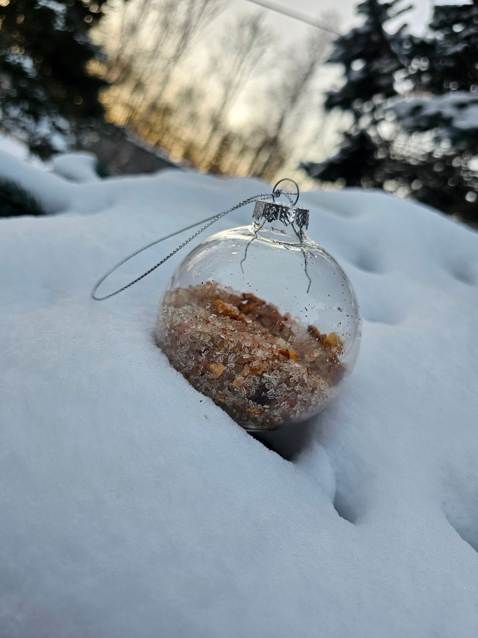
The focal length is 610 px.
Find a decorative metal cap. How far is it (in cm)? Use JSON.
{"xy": [281, 214], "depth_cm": 22.6}
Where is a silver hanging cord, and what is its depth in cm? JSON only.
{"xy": [191, 238], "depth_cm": 25.1}
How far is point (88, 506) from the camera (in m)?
0.17
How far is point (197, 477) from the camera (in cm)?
18.2
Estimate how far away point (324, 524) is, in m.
0.19
